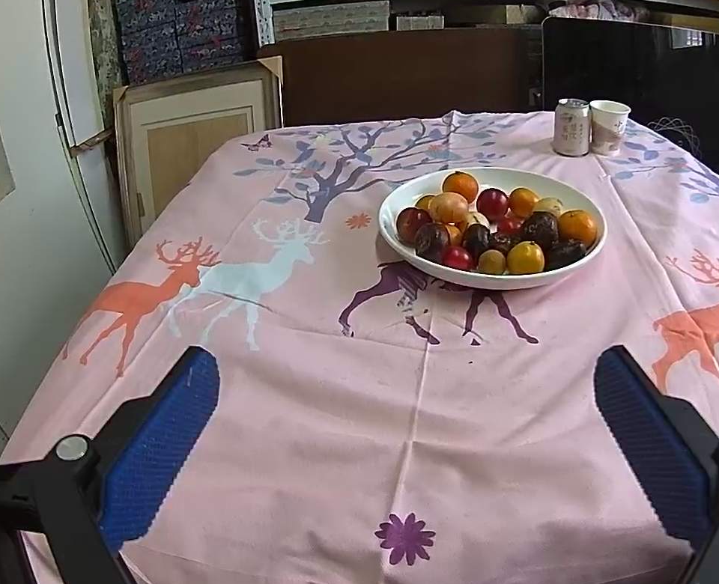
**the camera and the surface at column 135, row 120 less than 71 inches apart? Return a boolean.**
true

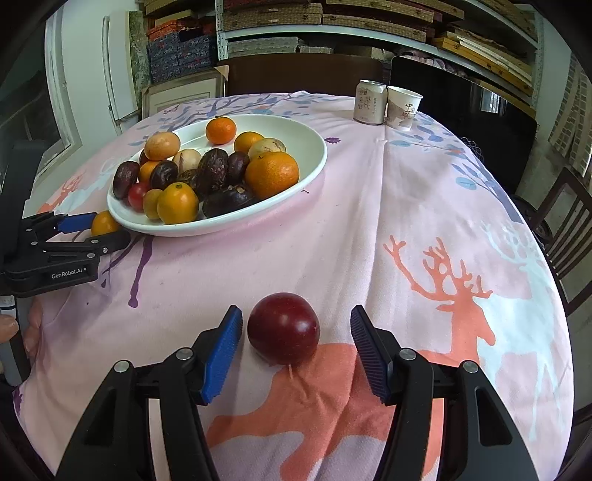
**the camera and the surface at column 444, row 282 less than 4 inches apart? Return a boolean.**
false

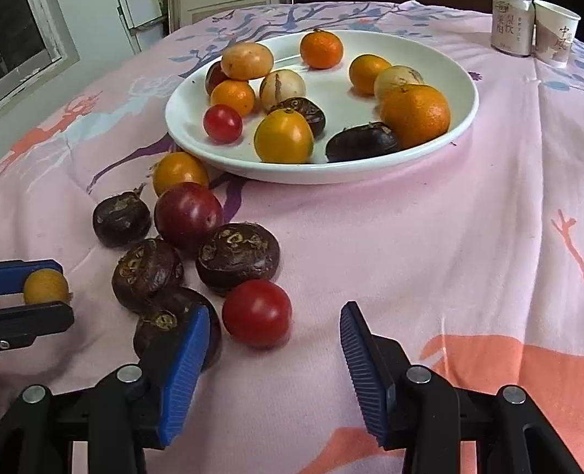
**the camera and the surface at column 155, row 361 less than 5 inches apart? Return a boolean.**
true

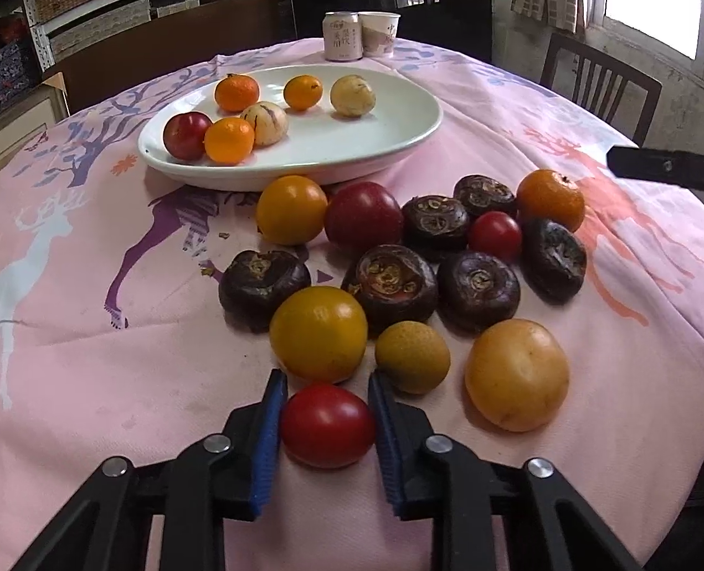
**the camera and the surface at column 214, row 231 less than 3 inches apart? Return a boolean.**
false

